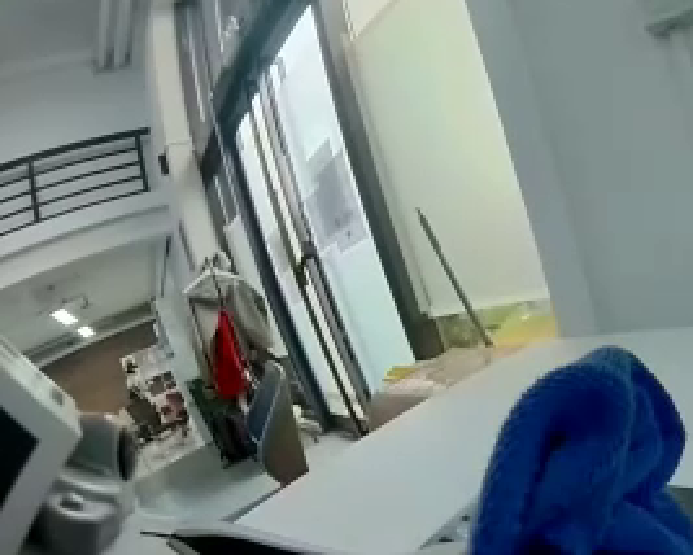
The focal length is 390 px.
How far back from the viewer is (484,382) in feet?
1.729

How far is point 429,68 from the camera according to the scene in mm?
1314

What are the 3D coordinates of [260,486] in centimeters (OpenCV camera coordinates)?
(-64.2, 130.5, 251.8)

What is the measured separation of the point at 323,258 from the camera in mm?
2274

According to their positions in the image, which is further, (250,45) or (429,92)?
(250,45)

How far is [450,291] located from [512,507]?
57.71 inches

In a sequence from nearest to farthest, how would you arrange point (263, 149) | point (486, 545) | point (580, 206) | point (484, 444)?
point (486, 545) → point (484, 444) → point (580, 206) → point (263, 149)

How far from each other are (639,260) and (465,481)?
1.710 feet

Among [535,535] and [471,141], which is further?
[471,141]

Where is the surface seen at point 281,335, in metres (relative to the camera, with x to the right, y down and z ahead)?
(-0.485, 0.417, 3.081)

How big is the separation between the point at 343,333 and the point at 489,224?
4.054 ft

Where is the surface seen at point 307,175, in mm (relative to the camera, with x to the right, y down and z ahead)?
(-214, -528, 2198)

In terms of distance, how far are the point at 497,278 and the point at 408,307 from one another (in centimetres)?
48.5

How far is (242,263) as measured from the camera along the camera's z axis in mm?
3645

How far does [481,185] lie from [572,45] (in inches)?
25.76

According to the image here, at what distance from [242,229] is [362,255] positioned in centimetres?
179.1

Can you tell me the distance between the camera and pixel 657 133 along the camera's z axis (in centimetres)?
48.1

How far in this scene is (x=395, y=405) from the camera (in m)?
0.817

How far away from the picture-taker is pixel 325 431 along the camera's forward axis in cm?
293.0

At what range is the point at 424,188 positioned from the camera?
1472 millimetres

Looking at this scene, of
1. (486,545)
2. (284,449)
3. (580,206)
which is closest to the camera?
(486,545)

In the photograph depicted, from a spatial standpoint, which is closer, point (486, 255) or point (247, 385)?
point (486, 255)

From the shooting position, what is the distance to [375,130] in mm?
1664
